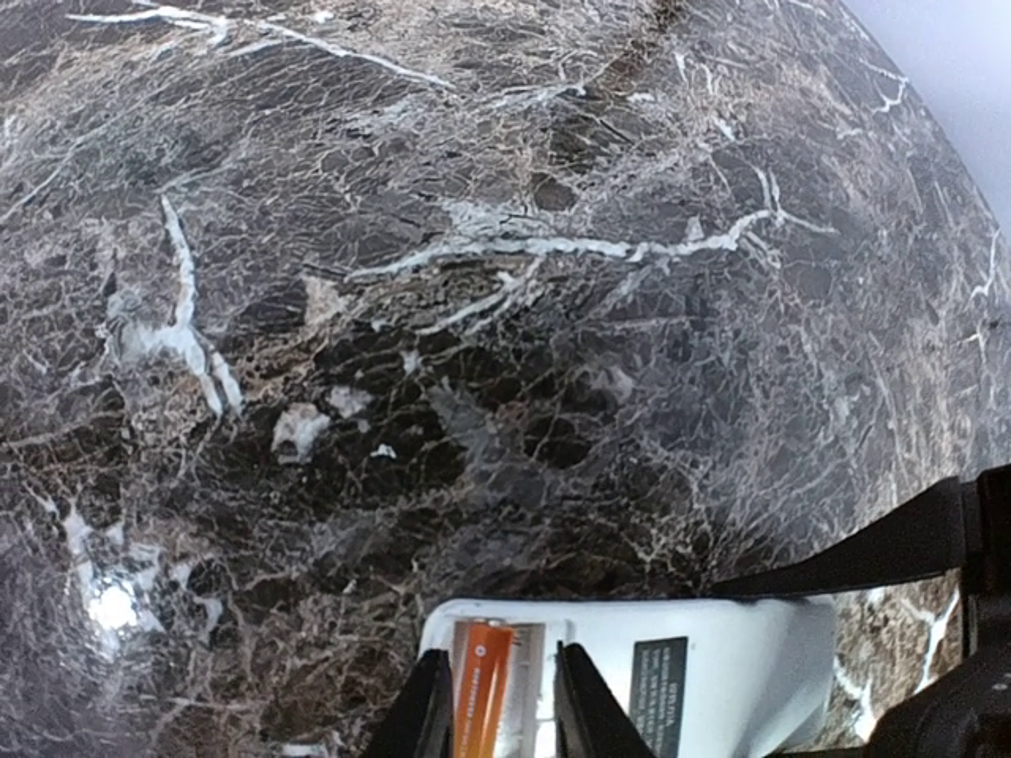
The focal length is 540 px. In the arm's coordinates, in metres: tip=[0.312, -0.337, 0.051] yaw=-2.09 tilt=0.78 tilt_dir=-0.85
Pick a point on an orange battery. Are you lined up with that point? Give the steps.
Orange battery: pixel (490, 643)
Spot straight below the gripper: (475, 649)
Error right in the picture ≈ 0.003 m
Error up in the picture ≈ 0.001 m
Picture right, in the arm's axes = (cos(yaw), sin(yaw)) = (cos(-2.09), sin(-2.09)) = (-0.496, -0.868)
Picture up, in the arm's axes = (-sin(yaw), cos(yaw)) = (0.868, -0.496)
Move = error right * picture right + error up * picture up = 0.003 * (-0.496, -0.868) + 0.001 * (0.868, -0.496) = (-0.001, -0.003) m
Goal = tip + move = (0.312, -0.337) + (-0.001, -0.003) = (0.311, -0.340) m
Length of the move = sqrt((-0.001)^2 + (-0.003)^2) = 0.003 m
Lined up (within 0.02 m)? 0.003 < 0.02, so yes
